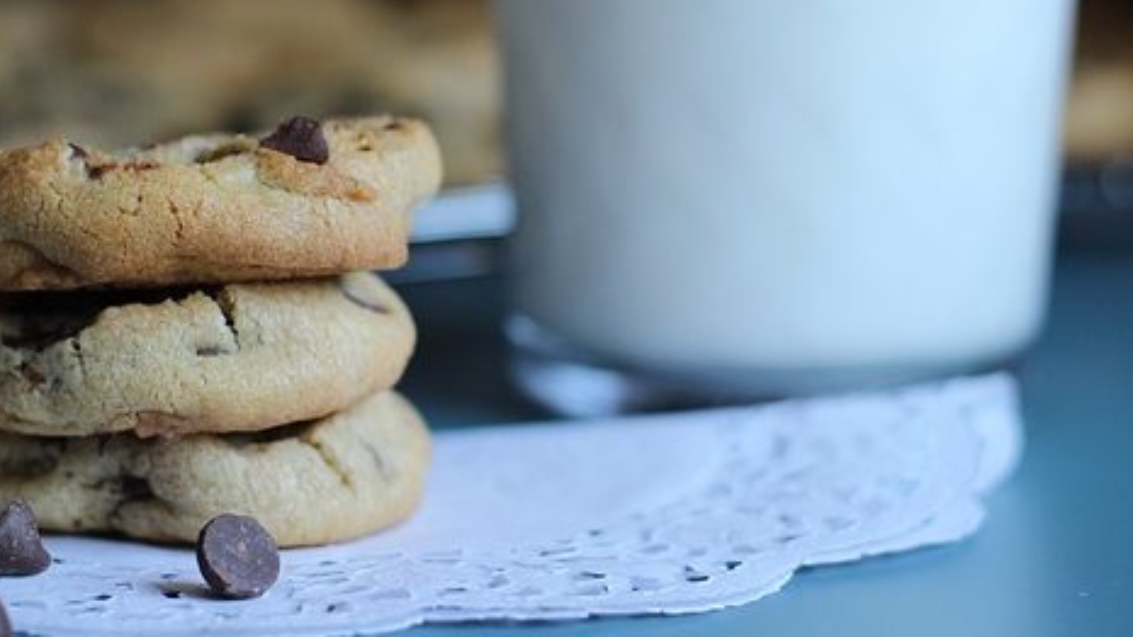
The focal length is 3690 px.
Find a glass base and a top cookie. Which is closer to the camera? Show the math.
Glass base: at (681, 387), depth ≈ 50.9 cm
Top cookie: at (185, 210), depth ≈ 42.9 cm
Compare the depths: 42.9 < 50.9
Closer: top cookie
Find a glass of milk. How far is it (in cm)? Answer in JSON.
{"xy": [776, 40], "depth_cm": 49.2}
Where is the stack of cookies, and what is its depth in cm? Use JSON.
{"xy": [183, 331], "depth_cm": 43.4}
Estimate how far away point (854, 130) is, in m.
0.496
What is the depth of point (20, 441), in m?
0.449
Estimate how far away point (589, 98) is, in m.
0.505
